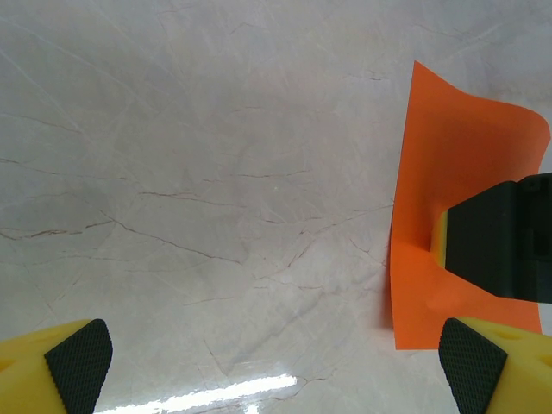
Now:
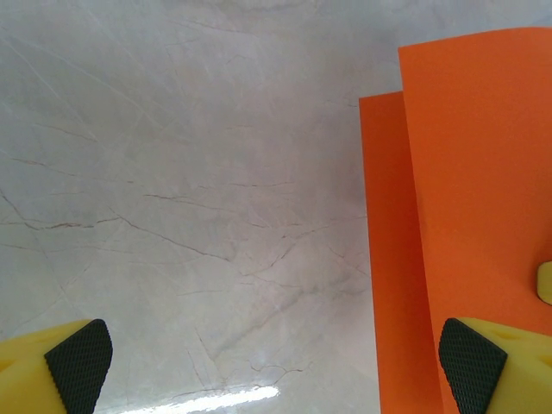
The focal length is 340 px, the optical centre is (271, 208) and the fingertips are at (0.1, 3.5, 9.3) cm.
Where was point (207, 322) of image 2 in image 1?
[217, 333]
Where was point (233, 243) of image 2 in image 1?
[244, 243]
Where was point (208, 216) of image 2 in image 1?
[215, 214]
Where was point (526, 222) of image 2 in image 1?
out of view
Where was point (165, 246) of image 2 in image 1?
[166, 250]
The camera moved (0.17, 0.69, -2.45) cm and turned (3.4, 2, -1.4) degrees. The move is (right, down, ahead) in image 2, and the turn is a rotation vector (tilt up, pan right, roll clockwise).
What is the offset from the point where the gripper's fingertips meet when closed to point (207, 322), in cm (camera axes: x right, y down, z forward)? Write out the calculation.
Same point in image 1: (217, 333)
Lens distortion: small
Without the rotation = (217, 333) rotated by (-3.4, -2, 1.4) degrees = (200, 356)
Parallax in y = 356 - 322 = 34 px
Pixels from centre = 356 - 208 = 148 px
Depth = (focal length · move down - pixels from centre · move ahead) / parallax = (340 · 0.69 - 148 · (-2.45)) / 34 = (234.6 - (-362.6)) / 34 = 597.2 / 34 = 17.6 cm
Right of the camera = (x - centre x) · depth / focal length = (207 - 271) · 17.6 / 340 = -3.3 cm
Down from the camera = (y - centre y) · depth / focal length = (322 - 208) · 17.6 / 340 = 5.9 cm
Offset = (right, down, depth) - fingertips = (-3.3, 5.9, 17.6) - (0.1, 3.5, 9.3) = (-3.4, 2.4, 8.3) cm
If I closed now, would that point be between the fingertips? no
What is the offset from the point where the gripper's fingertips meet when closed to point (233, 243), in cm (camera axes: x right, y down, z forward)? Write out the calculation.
Same point in image 1: (244, 243)
Lens distortion: small
Without the rotation = (244, 243) rotated by (-3.4, -2, 1.4) degrees = (231, 263)
Parallax in y = 263 - 243 = 20 px
Pixels from centre = 263 - 208 = 55 px
Depth = (focal length · move down - pixels from centre · move ahead) / parallax = (340 · 0.69 - 55 · (-2.45)) / 20 = (234.6 - (-134.75)) / 20 = 369.35 / 20 = 18.5 cm
Right of the camera = (x - centre x) · depth / focal length = (233 - 271) · 18.5 / 340 = -2.1 cm
Down from the camera = (y - centre y) · depth / focal length = (243 - 208) · 18.5 / 340 = 1.9 cm
Offset = (right, down, depth) - fingertips = (-2.1, 1.9, 18.5) - (0.1, 3.5, 9.3) = (-2.2, -1.6, 9.2) cm
If I closed now, would that point be between the fingertips? no
